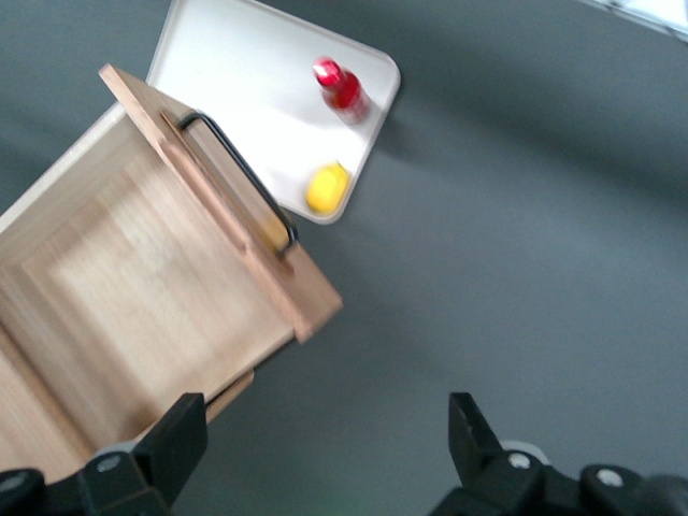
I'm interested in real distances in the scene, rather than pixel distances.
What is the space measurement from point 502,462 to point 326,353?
1.989ft

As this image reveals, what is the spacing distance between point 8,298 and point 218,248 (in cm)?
22.8

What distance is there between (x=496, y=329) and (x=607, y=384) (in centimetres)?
18.4

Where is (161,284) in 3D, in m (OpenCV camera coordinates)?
(-0.201, 0.028, 0.443)

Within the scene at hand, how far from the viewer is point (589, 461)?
63.8 cm

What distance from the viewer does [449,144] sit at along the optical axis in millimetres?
616

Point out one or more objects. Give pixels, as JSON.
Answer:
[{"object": "handle", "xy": [245, 166]}]

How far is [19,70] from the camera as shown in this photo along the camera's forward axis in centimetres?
71.4

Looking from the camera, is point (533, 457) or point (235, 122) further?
point (235, 122)

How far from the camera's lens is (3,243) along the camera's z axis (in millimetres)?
421

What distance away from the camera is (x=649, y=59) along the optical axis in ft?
1.841

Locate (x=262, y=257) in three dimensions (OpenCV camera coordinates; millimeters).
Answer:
(-72, -1, 345)

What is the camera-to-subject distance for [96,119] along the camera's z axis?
702mm

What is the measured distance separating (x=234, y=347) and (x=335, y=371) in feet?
0.947

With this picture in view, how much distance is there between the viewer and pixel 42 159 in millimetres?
728

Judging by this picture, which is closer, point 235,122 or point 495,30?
point 495,30

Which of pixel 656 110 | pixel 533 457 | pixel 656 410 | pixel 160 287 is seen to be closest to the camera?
pixel 533 457

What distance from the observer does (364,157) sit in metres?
0.639
